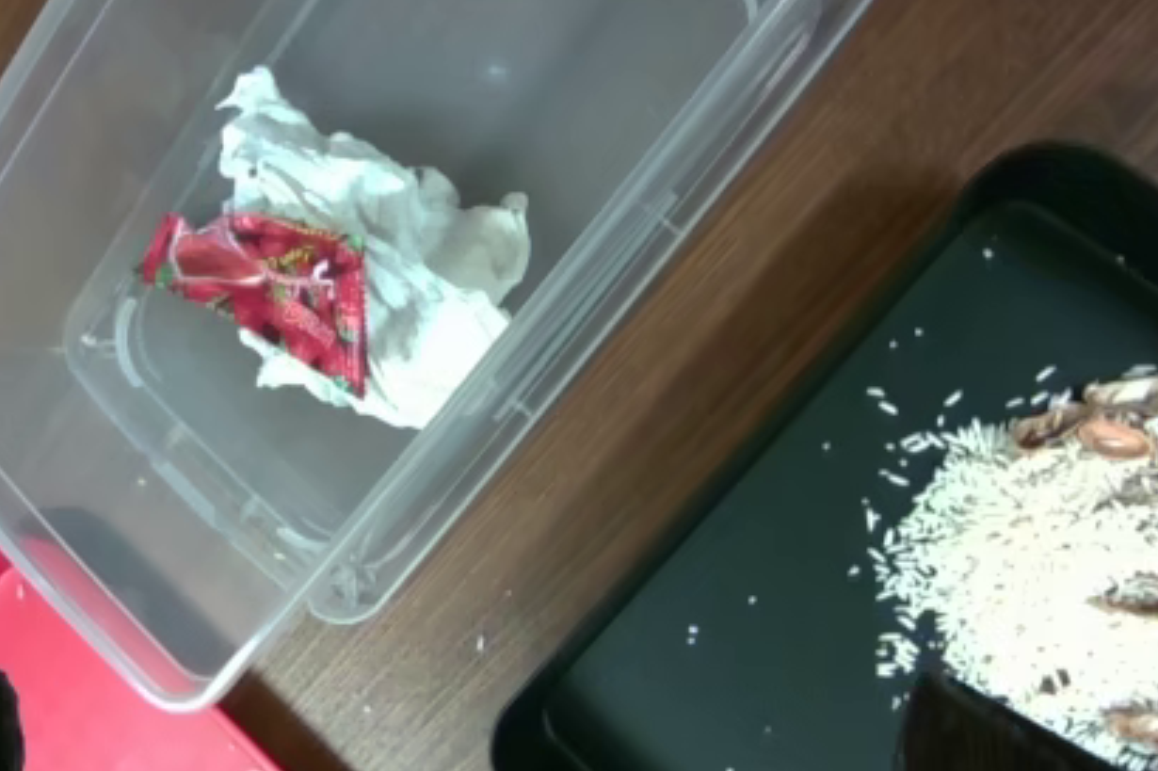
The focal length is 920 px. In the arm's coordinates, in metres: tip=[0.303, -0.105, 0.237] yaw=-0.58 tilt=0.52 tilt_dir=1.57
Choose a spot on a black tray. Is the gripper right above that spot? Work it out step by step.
Black tray: at (1066, 272)
Going straight down, the gripper lands at: (664, 479)
Gap right in the picture ≈ 0.125 m
Gap up in the picture ≈ 0.071 m
Picture right, in the arm's axes = (cos(yaw), sin(yaw)) = (cos(-0.58), sin(-0.58)) = (0.836, -0.548)
Picture up, in the arm's axes = (-sin(yaw), cos(yaw)) = (0.548, 0.836)
Move = gap right × picture right + gap up × picture up = 0.125 × (0.836, -0.548) + 0.071 × (0.548, 0.836) = (0.143, -0.009) m
Goal = tip + move = (0.303, -0.105) + (0.143, -0.009) = (0.446, -0.114) m
Distance to move = √(0.143² + (-0.009)²) = 0.143 m
Lined up (within 0.02 m)? 0.143 ≥ 0.02, so no
